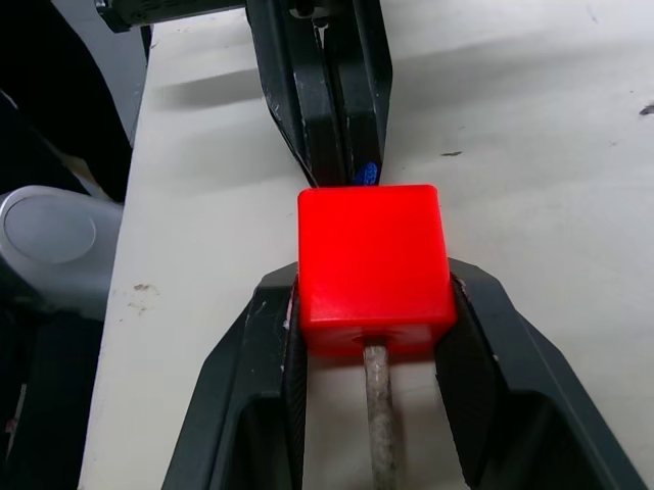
Subtracting the depth of pixel column 422, row 195 from that of pixel column 227, row 327 gives 2.1 cm.
From where the picture was taken, the red block at column 374, row 260 is about 7.7 cm away.
Pixel column 377, row 272 has a depth from the camera of 7.6 cm.
Along the camera's viewing axis, pixel column 625, row 115 is 12.0 cm out.
Of pixel column 250, row 293 and pixel column 374, row 395, the one with the larger depth is pixel column 250, row 293.
The red block at column 374, row 260 and pixel column 625, row 115 sit about 10.1 cm from each other.
Judging by eye, pixel column 457, row 45 is 14.4 cm from the camera.
